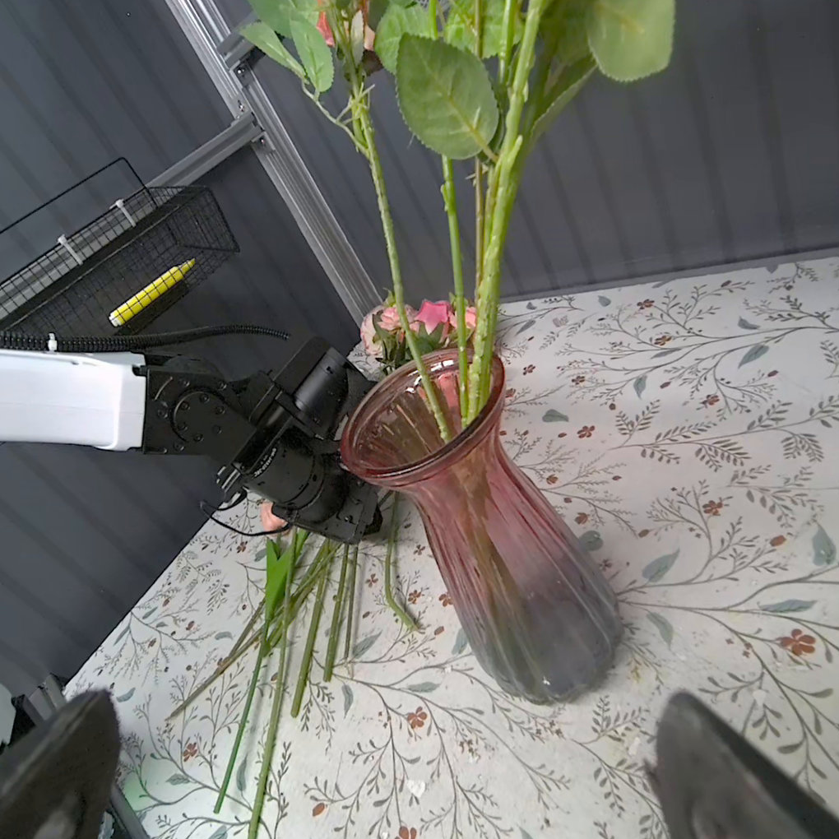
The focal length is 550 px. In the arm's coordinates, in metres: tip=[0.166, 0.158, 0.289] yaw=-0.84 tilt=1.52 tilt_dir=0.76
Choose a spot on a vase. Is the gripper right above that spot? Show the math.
Vase: at (532, 596)
Spot straight below the gripper: below the picture
Offset right in the picture ≈ 0.000 m
Offset up in the picture ≈ 0.169 m
Picture right, in the arm's axes = (cos(yaw), sin(yaw)) = (cos(-0.84), sin(-0.84)) = (0.667, -0.745)
Picture up, in the arm's axes = (-sin(yaw), cos(yaw)) = (0.745, 0.667)
Move = offset right · picture right + offset up · picture up = 0.000 · (0.667, -0.745) + 0.169 · (0.745, 0.667) = (0.126, 0.113) m
Goal = tip + move = (0.166, 0.158) + (0.126, 0.113) = (0.292, 0.271) m
Distance to move = √(0.126² + 0.113²) = 0.169 m
Lined up (within 0.02 m)? 0.169 ≥ 0.02, so no
